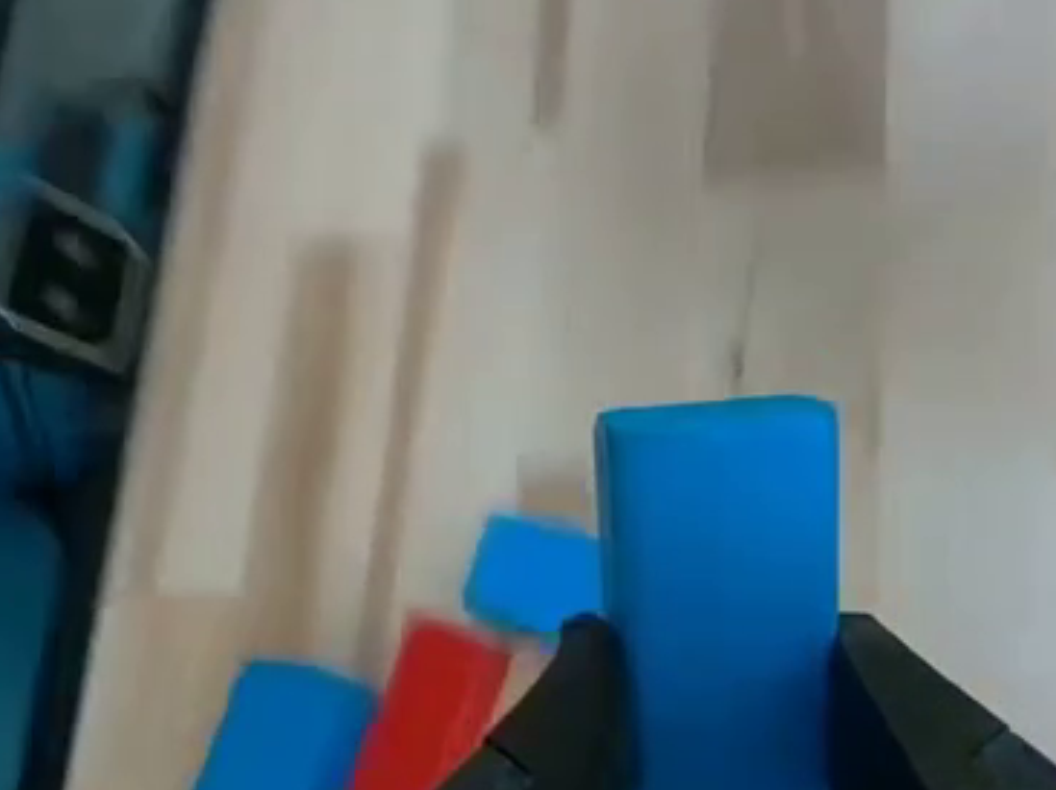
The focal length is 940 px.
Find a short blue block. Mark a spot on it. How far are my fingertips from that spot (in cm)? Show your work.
Where the fingertips would meet: pixel (692, 668), depth ≈ 10.9 cm
Short blue block: pixel (532, 589), depth ≈ 21.6 cm
Ahead = object depth - fingertip depth = 21.6 - 10.9 = 10.7 cm
Right of the fingertips ≈ -2.6 cm
Down from the fingertips ≈ 0.0 cm
Total distance = √(ahead² + right² + down²) = √(10.7² + (-2.6)² + 0.0²) = 11.0 cm
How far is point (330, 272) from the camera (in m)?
0.283
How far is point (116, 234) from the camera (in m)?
0.292
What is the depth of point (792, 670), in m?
0.094
